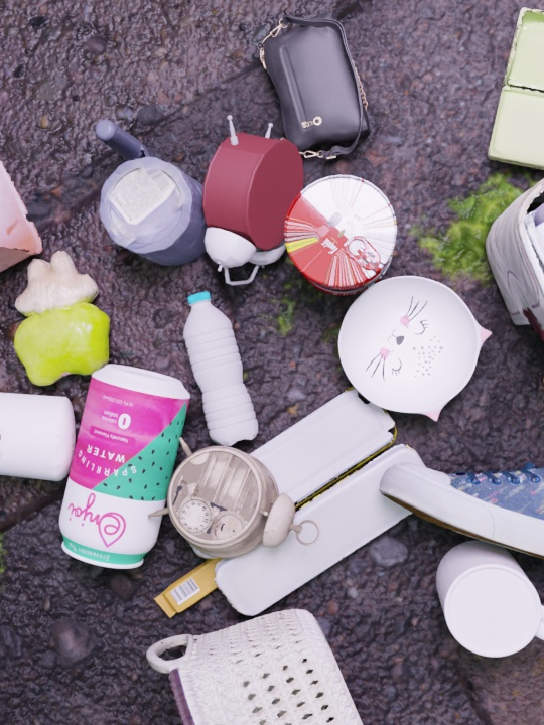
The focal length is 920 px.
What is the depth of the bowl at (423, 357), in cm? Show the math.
Edge pixels: (344, 316), (473, 373)
Physical span: about 12.1 cm
Span in pixels = sqrt((473 - 344)^2 + (373 - 316)^2) = 141 px
Distance = focal length * physical span / span in pixels = 920 * 12.1 / 141 = 79.0 cm
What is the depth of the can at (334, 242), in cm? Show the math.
Edge pixels: (341, 174), (341, 295)
Physical span: about 10.0 cm
Span in pixels = 295 - 174 = 121 px
Distance = focal length * physical span / span in pixels = 920 * 10.0 / 121 = 76.0 cm
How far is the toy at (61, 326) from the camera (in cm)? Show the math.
Edge pixels: (59, 250), (59, 380)
Physical span: about 11.9 cm
Span in pixels = 380 - 250 = 130 px
Distance = focal length * physical span / span in pixels = 920 * 11.9 / 130 = 84.2 cm
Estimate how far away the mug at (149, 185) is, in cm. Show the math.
Edge pixels: (99, 120), (197, 258)
Physical span: about 14.6 cm
Span in pixels = sqrt((197 - 99)^2 + (258 - 120)^2) = 169 px
Distance = focal length * physical span / span in pixels = 920 * 14.6 / 169 = 79.5 cm
